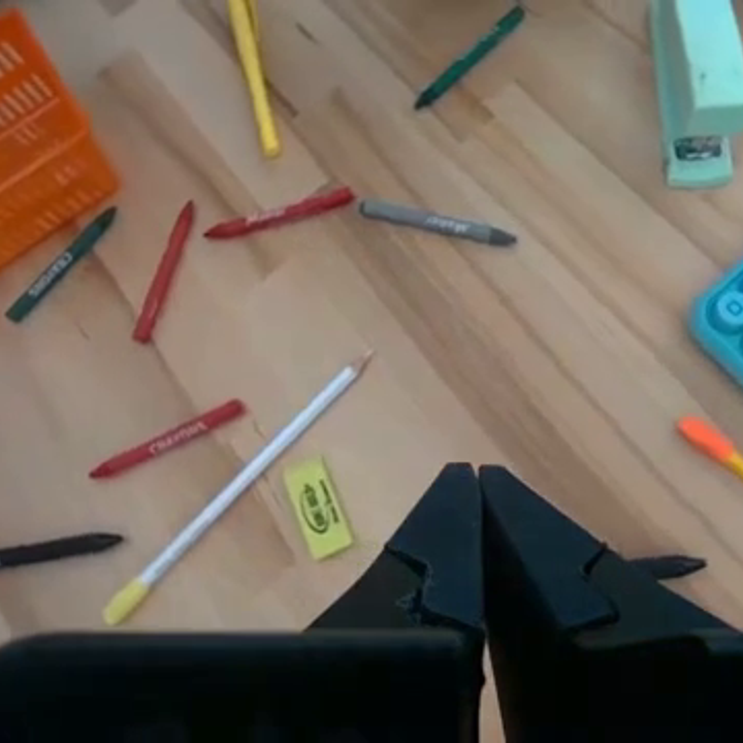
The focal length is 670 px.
Suppose a check flags an error unless the yellow-green eraser at pixel column 320, row 514 sits left of the gripper from the camera's view. Would the check pass? Answer: Yes.
Would a small leftward step of the gripper, as seen by the wrist camera, shrink its side-to-side gap to the yellow-green eraser at pixel column 320, row 514? Answer: Yes.
